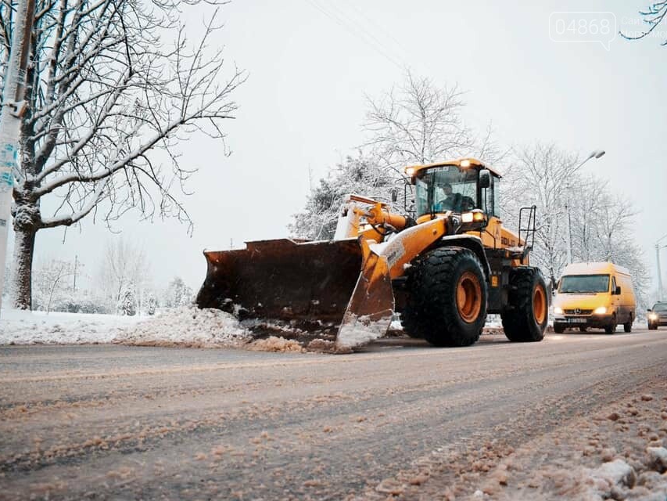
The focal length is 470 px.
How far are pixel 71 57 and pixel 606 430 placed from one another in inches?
527

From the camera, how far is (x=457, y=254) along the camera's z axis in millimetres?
6704

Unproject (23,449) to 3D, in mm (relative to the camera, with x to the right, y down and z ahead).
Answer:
(-771, 495, 1171)

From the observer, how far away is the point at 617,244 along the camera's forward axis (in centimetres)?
3744

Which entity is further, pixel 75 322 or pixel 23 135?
pixel 23 135

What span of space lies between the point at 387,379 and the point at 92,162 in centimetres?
1152

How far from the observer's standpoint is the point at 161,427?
1478 mm

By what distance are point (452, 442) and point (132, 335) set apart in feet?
17.3

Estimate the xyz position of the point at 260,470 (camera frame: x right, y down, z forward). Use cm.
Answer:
(-18, 53, 114)

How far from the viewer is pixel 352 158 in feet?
71.4

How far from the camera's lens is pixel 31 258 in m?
10.6

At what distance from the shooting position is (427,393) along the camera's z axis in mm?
2390

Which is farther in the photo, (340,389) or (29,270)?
(29,270)

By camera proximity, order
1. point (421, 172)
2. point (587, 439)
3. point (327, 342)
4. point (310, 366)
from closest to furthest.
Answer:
point (587, 439), point (310, 366), point (327, 342), point (421, 172)

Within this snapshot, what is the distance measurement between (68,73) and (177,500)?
12.5 meters

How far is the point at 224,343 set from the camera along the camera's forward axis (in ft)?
18.2

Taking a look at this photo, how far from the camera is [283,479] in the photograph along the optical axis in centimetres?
110

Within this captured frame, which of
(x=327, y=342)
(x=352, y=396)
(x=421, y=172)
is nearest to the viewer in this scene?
(x=352, y=396)

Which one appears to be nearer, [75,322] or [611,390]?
[611,390]

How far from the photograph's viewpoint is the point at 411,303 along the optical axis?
684 cm

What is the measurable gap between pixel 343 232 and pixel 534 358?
3307mm

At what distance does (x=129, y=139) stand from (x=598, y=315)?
48.0 feet

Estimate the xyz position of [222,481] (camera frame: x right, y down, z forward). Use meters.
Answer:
(-0.25, 0.51, 1.05)
